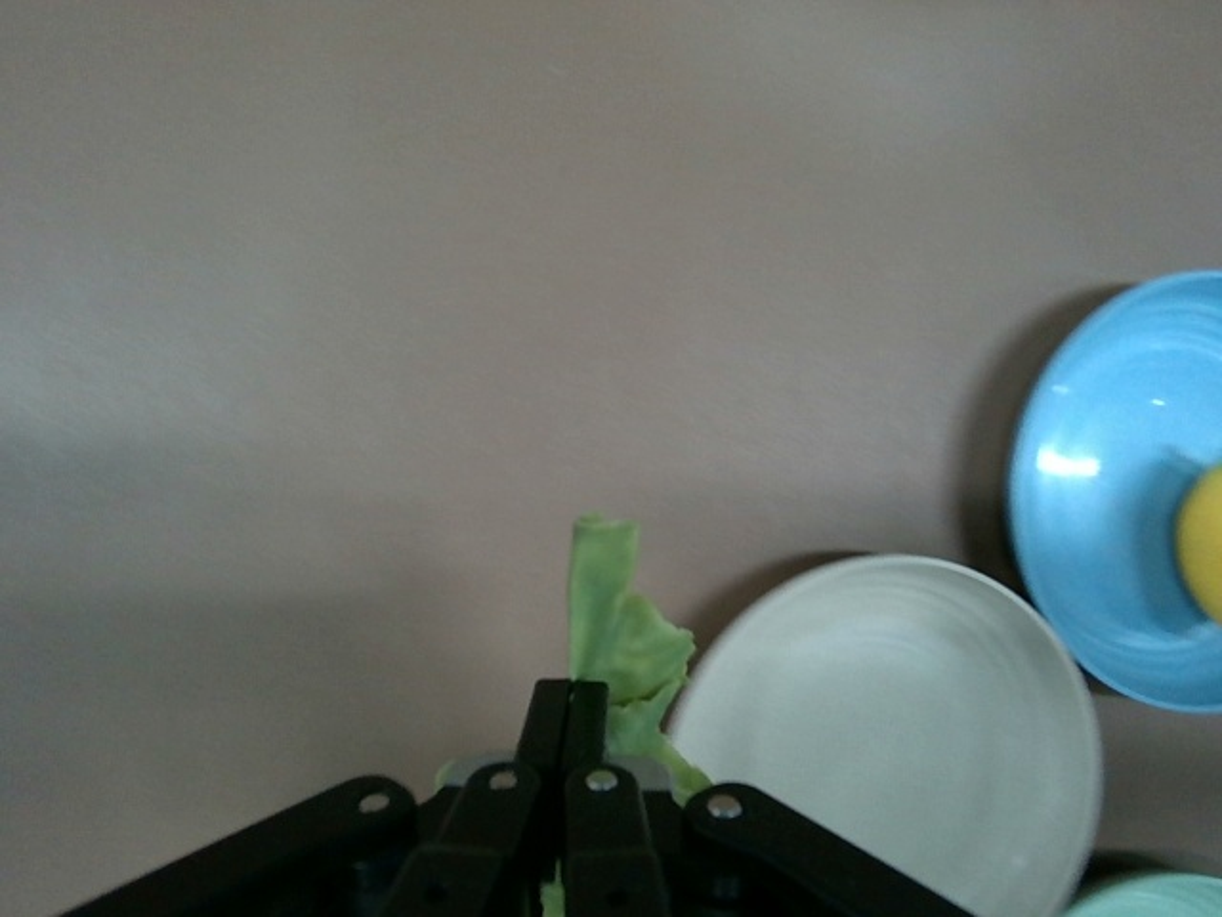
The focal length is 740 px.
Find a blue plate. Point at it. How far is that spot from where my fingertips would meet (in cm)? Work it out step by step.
Where the fingertips would meet: at (570, 746), depth: about 16.4 cm
Blue plate: at (1121, 421), depth: about 34.3 cm
Ahead = object depth - fingertip depth = 34.3 - 16.4 = 17.9 cm
Right of the fingertips: about 24.6 cm
Down from the fingertips: about -8.3 cm
Total distance = sqrt(ahead^2 + right^2 + down^2) = sqrt(17.9^2 + 24.6^2 + (-8.3)^2) = 31.5 cm
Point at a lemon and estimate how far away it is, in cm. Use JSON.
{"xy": [1190, 543], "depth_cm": 32.8}
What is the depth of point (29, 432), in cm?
27.9
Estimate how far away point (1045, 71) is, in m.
0.336
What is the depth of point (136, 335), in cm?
28.3
